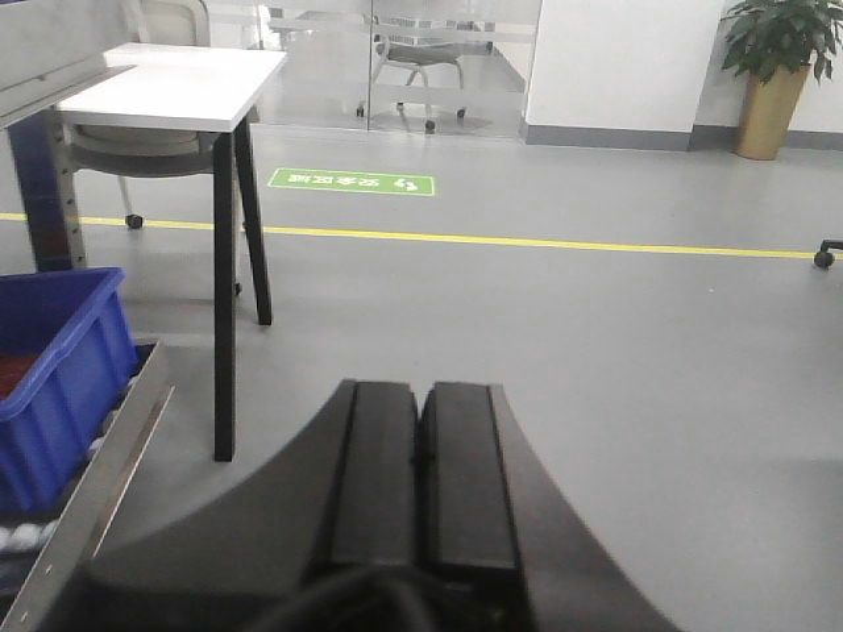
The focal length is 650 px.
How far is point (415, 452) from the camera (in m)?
0.097
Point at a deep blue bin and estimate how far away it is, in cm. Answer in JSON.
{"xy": [59, 420], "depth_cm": 88.8}
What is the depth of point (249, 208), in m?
1.662
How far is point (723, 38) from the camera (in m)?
3.840
